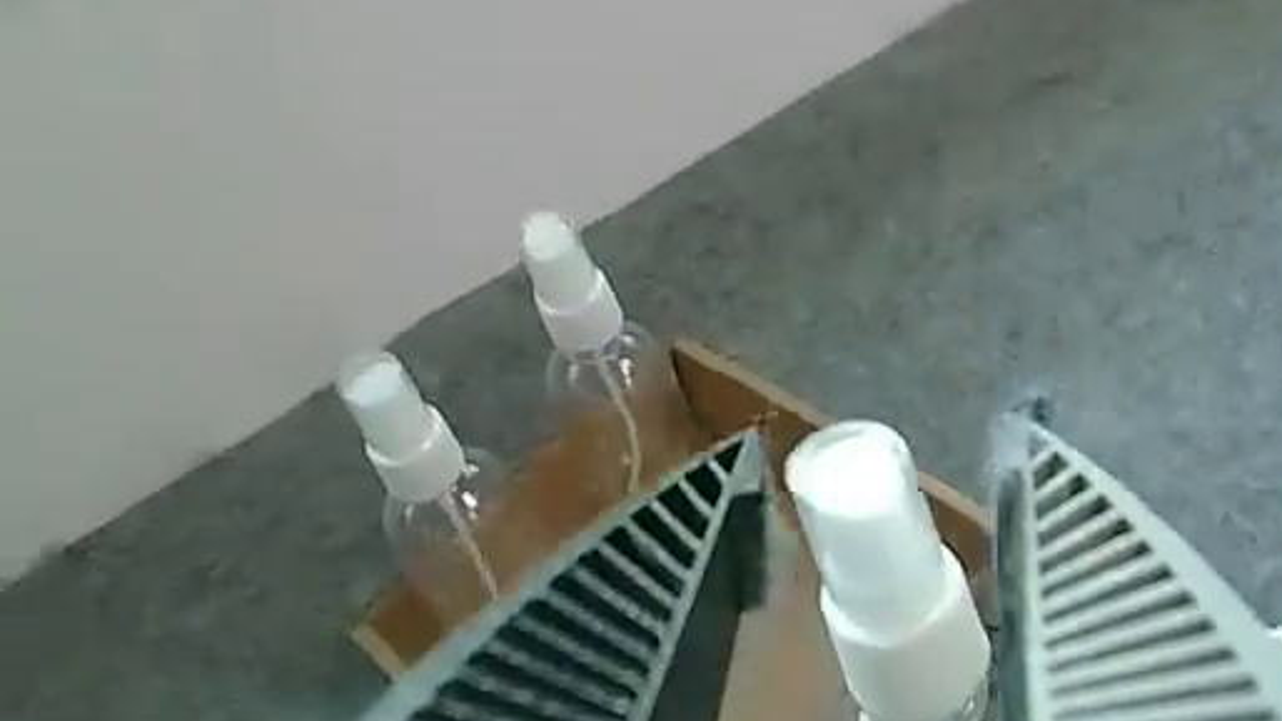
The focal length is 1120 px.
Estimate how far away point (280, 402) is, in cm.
50.1
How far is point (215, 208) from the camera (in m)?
0.446
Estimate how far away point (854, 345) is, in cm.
47.2
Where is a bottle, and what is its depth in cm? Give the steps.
Position in the image: (445, 490)
Edge pixels: (387, 497), (498, 459)
Span in the image = √((498 - 387)² + (497 - 459)²) = 117 px
Actual span ≈ 3.4 cm
Distance from the camera = focal length × actual span / span in the image = 1120 × 3.4 / 117 = 32.5 cm
